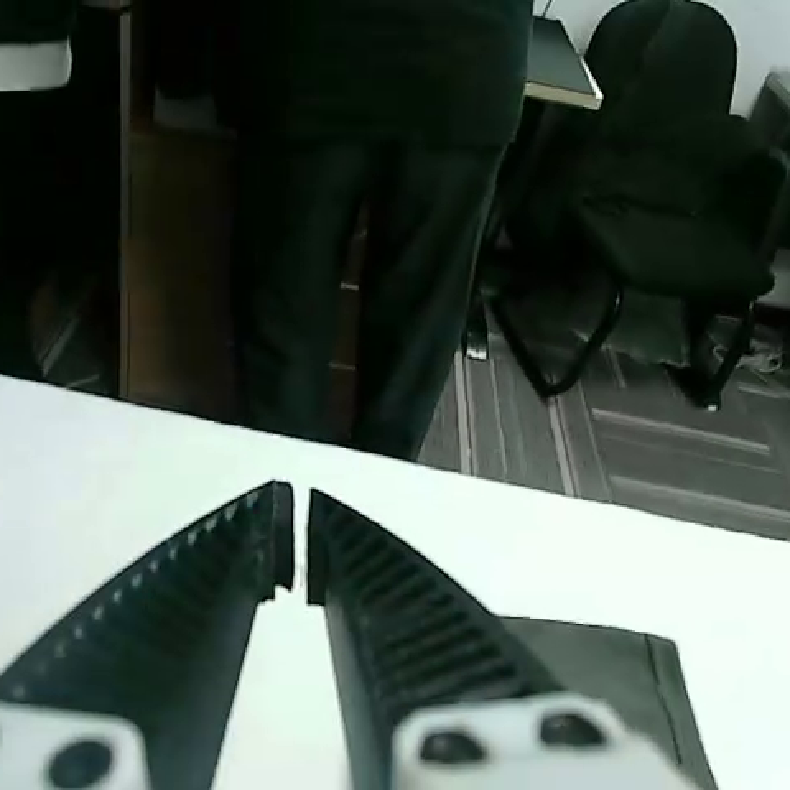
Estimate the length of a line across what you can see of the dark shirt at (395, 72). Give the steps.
Real size ≈ 34.0 cm
Edge pixels: (242, 72), (525, 72)
Apparent size = 525 − 242 = 283 px
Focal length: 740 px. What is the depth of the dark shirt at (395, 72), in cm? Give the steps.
Depth = focal length × real size ÷ apparent size = 740 × 34.0 ÷ 283 = 88.9 cm
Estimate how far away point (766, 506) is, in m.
1.634
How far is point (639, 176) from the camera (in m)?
1.806
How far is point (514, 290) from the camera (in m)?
2.094
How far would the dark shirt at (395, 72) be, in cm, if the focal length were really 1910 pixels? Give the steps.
Depth = focal length × real size ÷ apparent size = 1910 × 34.0 ÷ 283 = 229.5 cm
